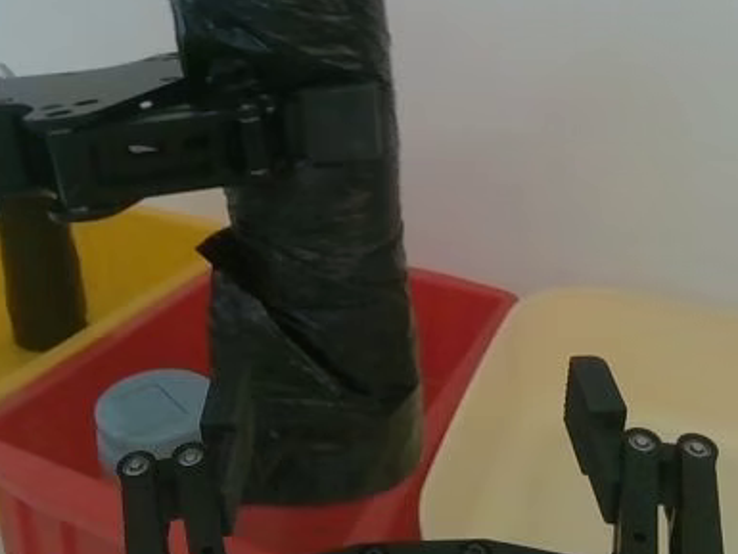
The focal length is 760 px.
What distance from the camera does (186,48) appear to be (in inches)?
7.30

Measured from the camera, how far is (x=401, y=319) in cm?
21.0

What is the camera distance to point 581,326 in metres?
0.45

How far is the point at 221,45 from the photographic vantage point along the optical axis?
18.0 cm

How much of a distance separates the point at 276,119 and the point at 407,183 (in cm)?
36.4

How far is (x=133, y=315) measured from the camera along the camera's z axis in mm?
405

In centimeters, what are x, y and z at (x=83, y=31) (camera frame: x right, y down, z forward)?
(-23.1, -19.8, 59.6)

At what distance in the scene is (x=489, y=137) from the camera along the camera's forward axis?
0.50 meters

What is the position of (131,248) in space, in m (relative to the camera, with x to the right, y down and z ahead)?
(-0.172, -0.022, 0.550)

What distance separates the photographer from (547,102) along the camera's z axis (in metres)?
0.48

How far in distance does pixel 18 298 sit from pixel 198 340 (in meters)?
0.13

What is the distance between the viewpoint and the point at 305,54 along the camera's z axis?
175 mm

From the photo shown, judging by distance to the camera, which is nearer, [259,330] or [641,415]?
[259,330]

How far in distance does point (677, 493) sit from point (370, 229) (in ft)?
0.30

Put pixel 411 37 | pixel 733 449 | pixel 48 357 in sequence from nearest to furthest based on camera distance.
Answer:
pixel 48 357
pixel 733 449
pixel 411 37

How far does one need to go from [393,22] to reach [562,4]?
0.11m

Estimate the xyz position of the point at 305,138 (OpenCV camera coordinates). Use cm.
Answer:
(-1.5, -3.3, 18.1)

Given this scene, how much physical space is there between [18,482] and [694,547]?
0.25 metres

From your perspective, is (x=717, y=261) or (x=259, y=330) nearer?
(x=259, y=330)

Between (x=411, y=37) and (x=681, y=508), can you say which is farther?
(x=411, y=37)

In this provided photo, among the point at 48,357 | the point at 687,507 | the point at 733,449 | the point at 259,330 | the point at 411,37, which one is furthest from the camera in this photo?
the point at 411,37

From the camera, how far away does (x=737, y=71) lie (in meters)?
0.43
